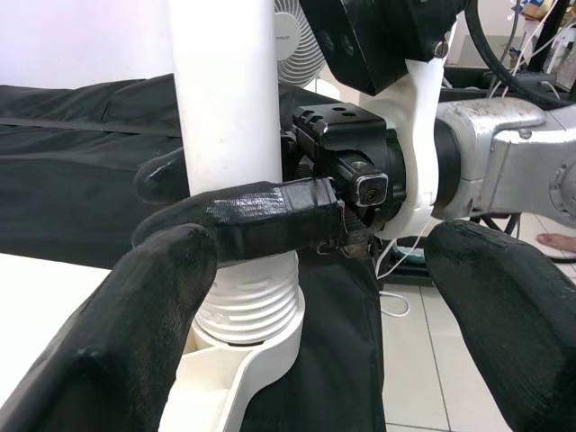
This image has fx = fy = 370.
<question>What's the camera's distance to the socket at [275, 356]? Use millimeters. Answer in JSON.</question>
<answer>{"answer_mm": 181}</answer>
<question>Find the distance between pixel [198, 335] and the camera. Use millimeters. Answer in JSON.</question>
<answer>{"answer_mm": 180}</answer>
<question>Give the depth of pixel [515, 83] relative to the camera. Use millimeters. Answer in JSON.</question>
<answer>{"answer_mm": 179}</answer>
<question>distance from camera to pixel [297, 280]? Use millimeters. Answer in JSON.</question>
<answer>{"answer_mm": 193}</answer>
<question>Tell me how far into the scene pixel [544, 125] sits, measured from the camera. Use millimeters. Answer in JSON.</question>
<answer>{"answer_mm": 166}</answer>
